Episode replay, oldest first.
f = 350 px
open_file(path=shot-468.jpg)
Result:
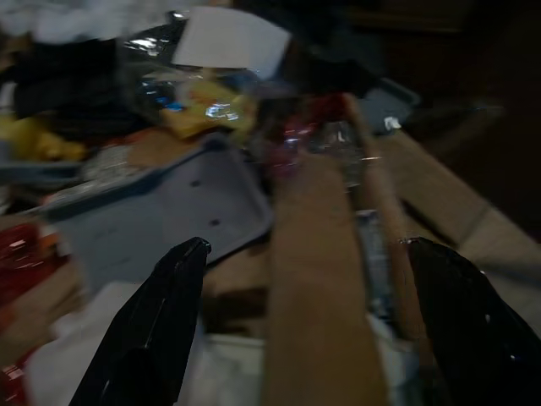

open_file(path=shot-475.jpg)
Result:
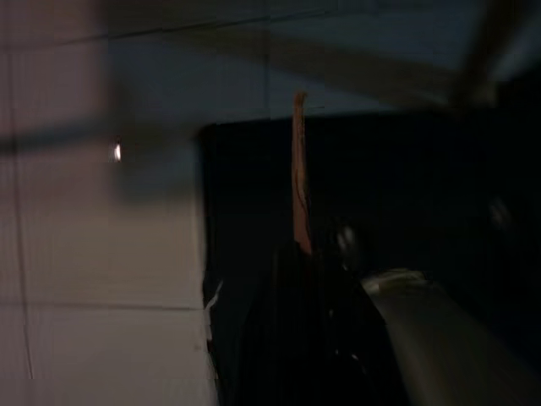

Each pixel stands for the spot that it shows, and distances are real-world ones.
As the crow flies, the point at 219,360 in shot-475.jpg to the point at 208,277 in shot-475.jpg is 17.4 cm.
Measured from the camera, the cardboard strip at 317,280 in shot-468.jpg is 12.4 cm away.
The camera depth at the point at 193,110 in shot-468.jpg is 17.6 cm.
